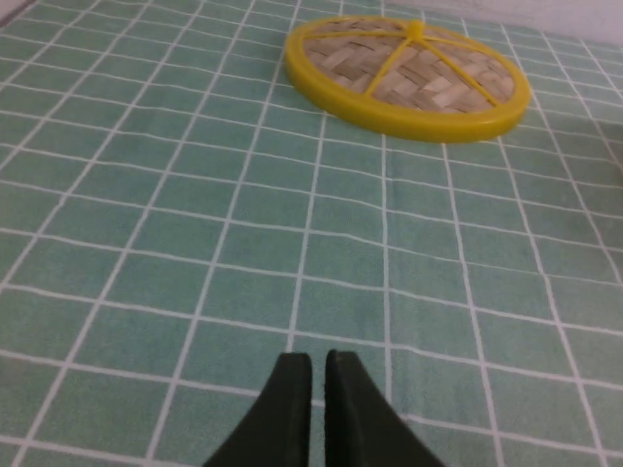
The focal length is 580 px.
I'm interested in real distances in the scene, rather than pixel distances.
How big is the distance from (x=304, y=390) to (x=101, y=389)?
18.4cm

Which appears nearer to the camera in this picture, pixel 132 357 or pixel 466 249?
pixel 132 357

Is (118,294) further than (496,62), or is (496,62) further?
(496,62)

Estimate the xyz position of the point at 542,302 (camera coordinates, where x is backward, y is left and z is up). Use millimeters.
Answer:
(-341, -132, -40)

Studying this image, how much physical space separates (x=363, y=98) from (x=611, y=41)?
441mm

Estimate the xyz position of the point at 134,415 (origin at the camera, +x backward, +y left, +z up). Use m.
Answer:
(-0.245, 0.074, -0.077)

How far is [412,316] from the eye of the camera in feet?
1.034

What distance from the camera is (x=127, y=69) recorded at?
0.491m

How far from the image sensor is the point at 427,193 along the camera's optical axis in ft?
1.353

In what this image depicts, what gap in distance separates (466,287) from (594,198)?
16.6cm

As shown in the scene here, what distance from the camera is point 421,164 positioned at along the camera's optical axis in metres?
0.443

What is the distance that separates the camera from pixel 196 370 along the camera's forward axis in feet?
0.878

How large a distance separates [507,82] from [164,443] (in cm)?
44.1

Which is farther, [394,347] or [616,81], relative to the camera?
[616,81]

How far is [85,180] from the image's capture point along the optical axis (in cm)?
36.5

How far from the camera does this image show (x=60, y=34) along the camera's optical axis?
527 mm

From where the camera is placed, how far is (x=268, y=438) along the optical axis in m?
0.082
